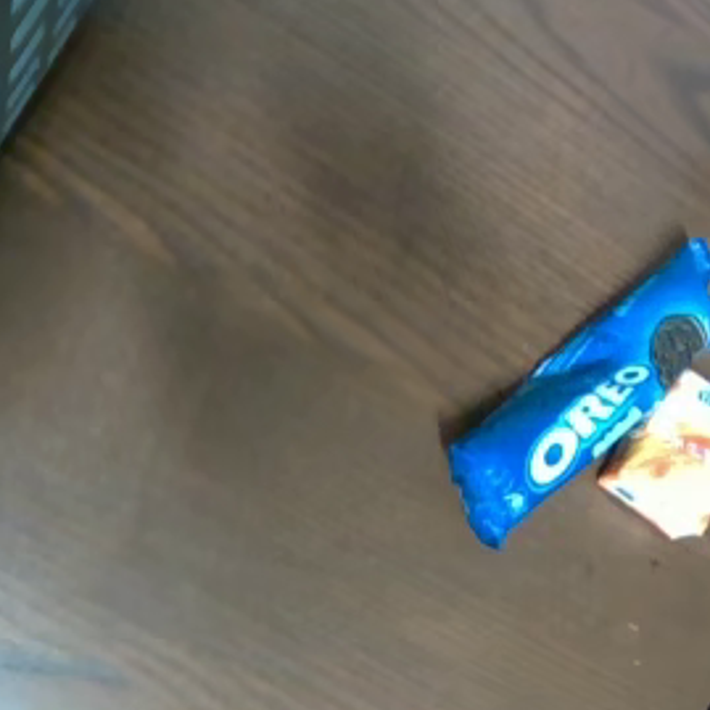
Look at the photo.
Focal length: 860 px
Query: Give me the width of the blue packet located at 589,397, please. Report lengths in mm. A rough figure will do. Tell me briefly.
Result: About 54mm, judging by the image.
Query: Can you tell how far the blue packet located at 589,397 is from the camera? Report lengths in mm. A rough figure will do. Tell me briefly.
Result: Looks like 409mm.
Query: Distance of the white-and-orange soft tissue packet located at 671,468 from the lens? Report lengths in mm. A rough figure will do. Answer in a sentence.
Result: It's 422mm away.
